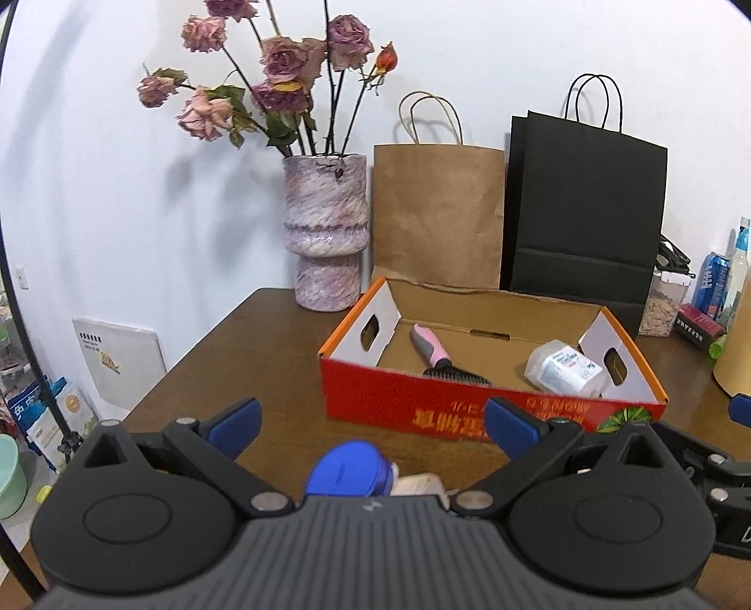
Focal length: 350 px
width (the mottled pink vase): 12.3cm
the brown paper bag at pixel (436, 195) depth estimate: 48.8cm
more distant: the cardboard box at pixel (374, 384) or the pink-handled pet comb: the pink-handled pet comb
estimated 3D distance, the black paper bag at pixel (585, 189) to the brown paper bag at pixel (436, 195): 22.1cm
